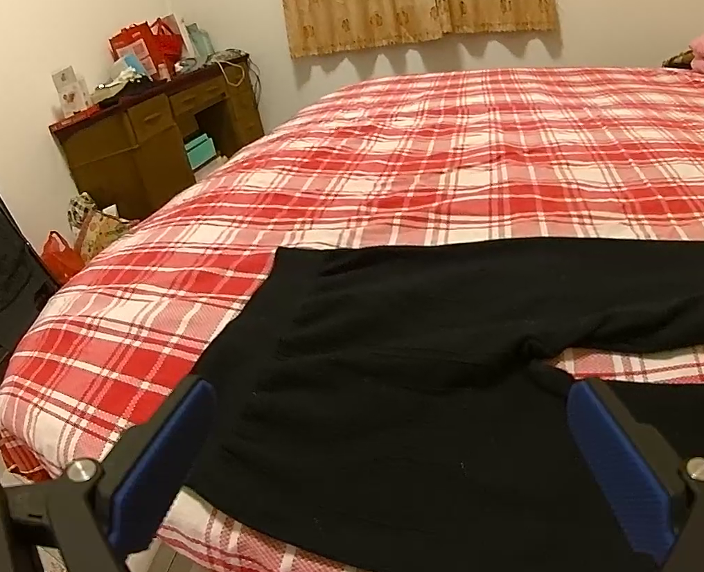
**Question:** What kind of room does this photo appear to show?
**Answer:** A bedroom

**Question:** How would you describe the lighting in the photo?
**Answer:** Warm indoor lighting

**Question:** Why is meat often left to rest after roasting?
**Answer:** Resting helps the meat keep its juices when it is cut.

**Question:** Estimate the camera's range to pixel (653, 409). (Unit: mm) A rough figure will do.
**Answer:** ~216 millimeters

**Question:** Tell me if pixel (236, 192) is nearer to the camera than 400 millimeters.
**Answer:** no

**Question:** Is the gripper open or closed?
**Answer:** The gripper is open, with its two jaws wide apart.

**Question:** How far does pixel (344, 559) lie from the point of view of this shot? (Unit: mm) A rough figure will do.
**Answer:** ~211 millimeters

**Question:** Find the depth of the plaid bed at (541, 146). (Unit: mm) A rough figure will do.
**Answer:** ~618 millimeters

